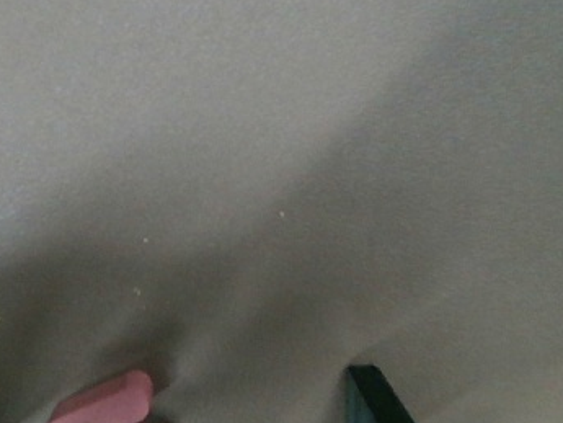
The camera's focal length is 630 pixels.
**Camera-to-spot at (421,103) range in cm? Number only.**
13.7

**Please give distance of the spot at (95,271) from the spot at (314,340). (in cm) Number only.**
5.1

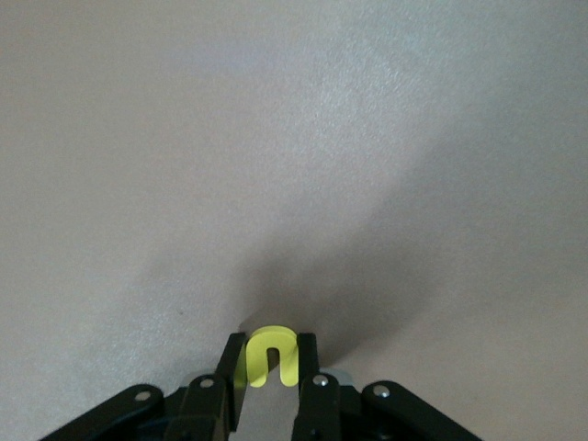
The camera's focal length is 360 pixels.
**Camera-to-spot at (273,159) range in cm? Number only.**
15.7

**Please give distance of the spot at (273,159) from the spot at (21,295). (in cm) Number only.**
13.4

